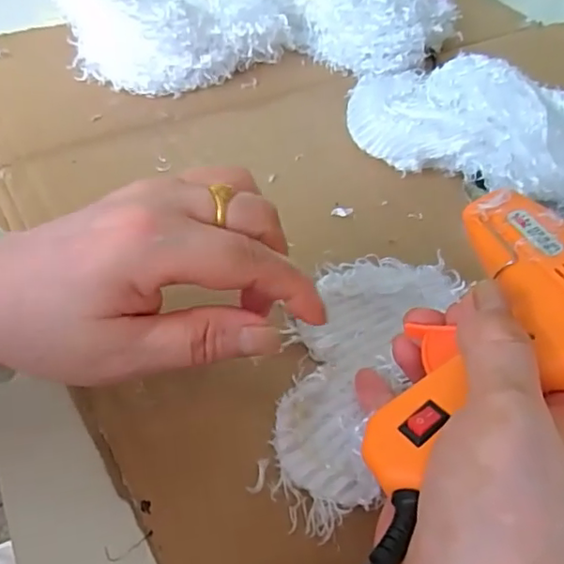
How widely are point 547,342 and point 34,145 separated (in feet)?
1.141

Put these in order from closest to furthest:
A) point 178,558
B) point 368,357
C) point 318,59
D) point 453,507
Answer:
point 453,507 → point 178,558 → point 368,357 → point 318,59

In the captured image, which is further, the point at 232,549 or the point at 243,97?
the point at 243,97

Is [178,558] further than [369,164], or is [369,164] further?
[369,164]

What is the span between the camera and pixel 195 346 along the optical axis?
0.677 feet

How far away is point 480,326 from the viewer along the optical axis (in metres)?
0.189

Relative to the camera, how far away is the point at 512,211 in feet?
0.789

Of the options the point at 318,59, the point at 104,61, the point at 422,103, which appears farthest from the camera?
the point at 318,59

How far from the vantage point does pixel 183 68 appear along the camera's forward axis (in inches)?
17.63

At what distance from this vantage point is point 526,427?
0.157m

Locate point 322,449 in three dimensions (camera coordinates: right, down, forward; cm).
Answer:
(1.7, 7.0, 24.1)

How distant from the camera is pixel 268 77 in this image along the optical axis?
0.479 m

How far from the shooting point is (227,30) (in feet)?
1.490

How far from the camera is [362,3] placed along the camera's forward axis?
0.473 m

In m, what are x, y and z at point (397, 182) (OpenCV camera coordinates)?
(0.076, -0.065, 0.386)

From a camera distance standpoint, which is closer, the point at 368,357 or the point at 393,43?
the point at 368,357

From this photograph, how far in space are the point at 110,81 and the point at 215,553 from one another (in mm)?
359

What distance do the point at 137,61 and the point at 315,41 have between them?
0.152 m

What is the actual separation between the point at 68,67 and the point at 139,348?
1.138 feet

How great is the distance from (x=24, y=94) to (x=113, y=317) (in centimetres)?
32.7

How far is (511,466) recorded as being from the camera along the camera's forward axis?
15.3cm

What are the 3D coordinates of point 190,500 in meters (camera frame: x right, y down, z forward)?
(-0.036, 0.086, 0.229)

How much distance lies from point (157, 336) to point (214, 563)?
87 millimetres
